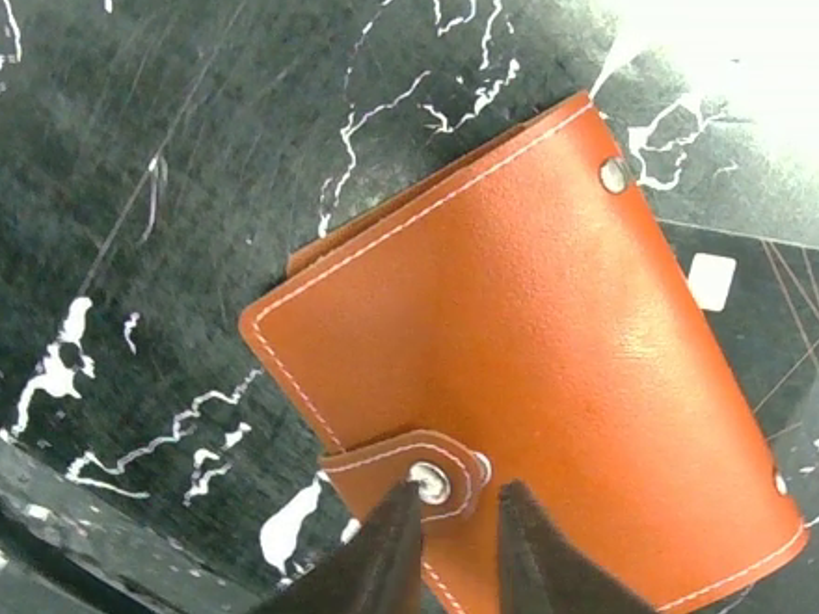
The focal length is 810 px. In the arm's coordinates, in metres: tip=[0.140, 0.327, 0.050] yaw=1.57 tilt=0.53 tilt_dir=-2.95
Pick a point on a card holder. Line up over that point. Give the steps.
Card holder: pixel (479, 339)
Going straight down, the gripper lands at: (465, 460)
Offset right in the image ≈ 0.002 m
Offset up in the image ≈ 0.025 m
Image right, in the arm's axes = (cos(yaw), sin(yaw)) = (cos(1.57), sin(1.57)) = (0.001, 1.000)
Image up, in the arm's axes = (-sin(yaw), cos(yaw)) = (-1.000, 0.001)
Move = offset right · image right + offset up · image up = 0.002 · (0.001, 1.000) + 0.025 · (-1.000, 0.001) = (-0.025, 0.002) m
Target = tip + move = (0.140, 0.327) + (-0.025, 0.002) = (0.115, 0.329) m
Distance to move = √((-0.025)² + 0.002²) = 0.025 m
Lined up before moving (within 0.02 m)? 0.025 ≥ 0.02, so no
